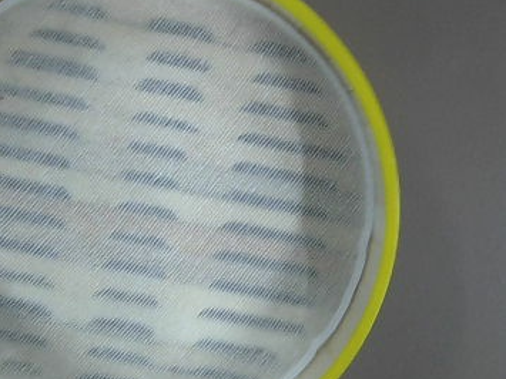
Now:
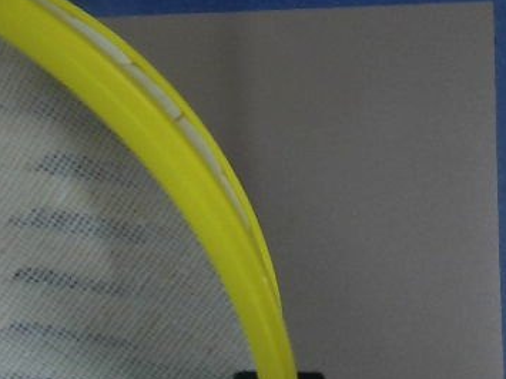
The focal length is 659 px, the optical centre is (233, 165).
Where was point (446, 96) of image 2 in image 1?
[494, 41]
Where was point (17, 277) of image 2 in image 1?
[240, 138]
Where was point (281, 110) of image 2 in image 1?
[375, 52]
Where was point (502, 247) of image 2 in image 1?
out of view
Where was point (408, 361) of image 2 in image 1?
[467, 237]
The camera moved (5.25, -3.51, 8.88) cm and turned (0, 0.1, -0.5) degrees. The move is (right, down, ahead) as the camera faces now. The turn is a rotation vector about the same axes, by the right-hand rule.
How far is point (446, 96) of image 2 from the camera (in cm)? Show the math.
Same point in image 1: (494, 41)
Lens distortion: small
With the camera's turn undone = (494, 41) rotated by (0, -0.1, 0.5) degrees = (494, 43)
Parallax in y = 43 - 96 = -53 px
Pixels from centre = 43 - 165 = -122 px
Depth = (focal length * move down - pixels from centre * move ahead) / parallax = (659 * (-3.51) - (-122) * 8.88) / (-53) = (-2313.09 - (-1083.36)) / (-53) = -1229.73 / (-53) = 23.2 cm
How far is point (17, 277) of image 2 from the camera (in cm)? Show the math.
Same point in image 1: (240, 138)
Lens distortion: small
With the camera's turn undone = (240, 138) rotated by (0, -0.1, 0.5) degrees = (239, 138)
Parallax in x = 239 - 17 = 222 px
Pixels from centre = 239 - 233 = 6 px
Depth = (focal length * move right - pixels from centre * move ahead) / parallax = (659 * 5.25 - 6 * 8.88) / 222 = (3459.75 - 53.28) / 222 = 3406.47 / 222 = 15.3 cm
